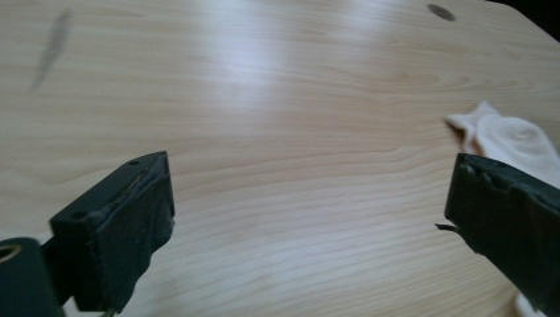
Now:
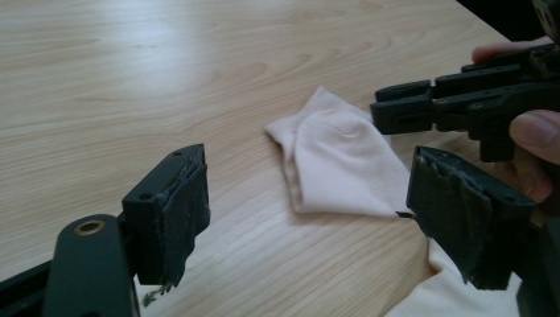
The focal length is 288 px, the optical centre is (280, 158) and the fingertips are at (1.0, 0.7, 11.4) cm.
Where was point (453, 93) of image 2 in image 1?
out of view
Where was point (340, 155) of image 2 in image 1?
[510, 148]
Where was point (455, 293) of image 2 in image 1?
out of view
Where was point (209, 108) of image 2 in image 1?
[403, 95]
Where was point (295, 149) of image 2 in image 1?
[477, 135]
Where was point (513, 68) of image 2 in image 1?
out of view
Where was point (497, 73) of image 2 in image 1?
out of view
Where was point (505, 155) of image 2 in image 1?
out of view
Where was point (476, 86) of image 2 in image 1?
out of view
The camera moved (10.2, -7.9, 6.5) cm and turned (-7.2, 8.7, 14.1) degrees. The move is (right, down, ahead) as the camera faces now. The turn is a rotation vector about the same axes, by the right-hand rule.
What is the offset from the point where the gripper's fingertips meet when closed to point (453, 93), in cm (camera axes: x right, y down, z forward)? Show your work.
Match in image 1: out of view, so can't triangulate
Depth: about 19.9 cm
Right of the camera: about 12.1 cm
Down from the camera: about -4.6 cm
From the fingertips = (right, down, depth) - fingertips = (12.1, -4.6, 19.9) - (1.0, 0.7, 11.4) = (11.1, -5.3, 8.5) cm
Would the fingertips close on that exact spot? no
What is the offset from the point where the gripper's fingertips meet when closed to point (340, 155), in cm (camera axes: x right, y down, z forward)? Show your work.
Match in image 1: (510, 148)
Lens distortion: small
Corrected for the turn = (510, 148) rotated by (7.2, -8.7, -14.1) degrees = (438, 68)
Shift in x = 438 - 340 = 98 px
Pixels from centre = 438 - 280 = 158 px
Depth = (focal length * move right - pixels from centre * move ahead) / shift = (288 * 10.2 - 158 * 6.5) / 98 = (2937.6 - 1027) / 98 = 1910.6 / 98 = 19.5 cm
Right of the camera = (x - centre x) * depth / focal length = (340 - 280) * 19.5 / 288 = 4.1 cm
Down from the camera = (y - centre y) * depth / focal length = (155 - 158) * 19.5 / 288 = -0.2 cm
From the fingertips = (right, down, depth) - fingertips = (4.1, -0.2, 19.5) - (1.0, 0.7, 11.4) = (3.1, -0.9, 8.1) cm
Would the fingertips close on that exact spot? no
